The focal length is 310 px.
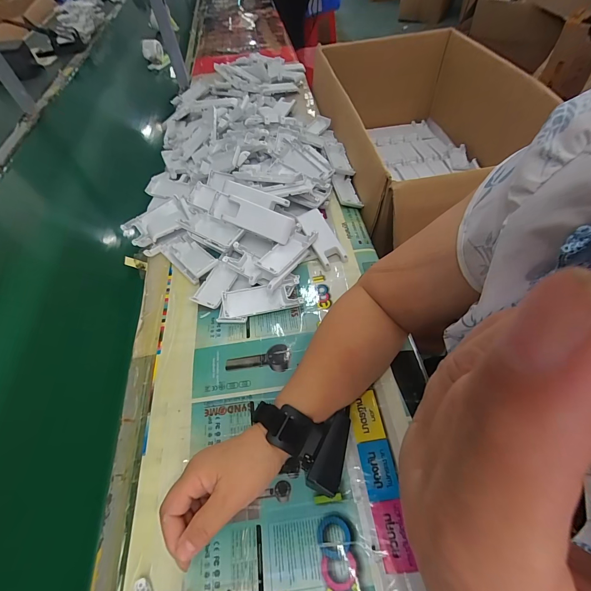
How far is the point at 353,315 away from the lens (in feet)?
1.061

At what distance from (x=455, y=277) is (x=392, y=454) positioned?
0.186 metres

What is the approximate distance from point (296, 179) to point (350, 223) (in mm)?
109

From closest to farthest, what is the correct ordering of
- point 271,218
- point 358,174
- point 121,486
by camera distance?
point 121,486 → point 271,218 → point 358,174

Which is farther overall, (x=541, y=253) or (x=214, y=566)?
(x=214, y=566)

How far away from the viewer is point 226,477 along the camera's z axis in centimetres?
25.3

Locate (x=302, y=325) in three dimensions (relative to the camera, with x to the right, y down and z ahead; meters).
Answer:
(0.010, 0.039, 0.406)

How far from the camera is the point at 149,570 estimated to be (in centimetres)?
27.6

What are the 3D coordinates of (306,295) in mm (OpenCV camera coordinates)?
(15, 0, 431)

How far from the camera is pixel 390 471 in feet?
1.003

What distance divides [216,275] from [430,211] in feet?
1.042

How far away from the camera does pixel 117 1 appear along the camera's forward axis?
1606 mm

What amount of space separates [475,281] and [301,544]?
27.5 cm

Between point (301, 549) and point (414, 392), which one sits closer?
point (301, 549)

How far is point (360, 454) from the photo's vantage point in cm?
32.0

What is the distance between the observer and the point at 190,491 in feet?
0.847

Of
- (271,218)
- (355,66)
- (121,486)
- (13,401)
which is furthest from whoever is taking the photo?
(355,66)

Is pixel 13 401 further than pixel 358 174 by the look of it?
Yes

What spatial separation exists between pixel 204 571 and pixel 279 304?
278 millimetres

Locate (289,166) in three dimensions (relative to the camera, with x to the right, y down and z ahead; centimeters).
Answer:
(-1.0, -21.7, 52.7)

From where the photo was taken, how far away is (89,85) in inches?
51.46

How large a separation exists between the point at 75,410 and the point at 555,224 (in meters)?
0.840

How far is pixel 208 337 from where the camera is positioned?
40.7cm
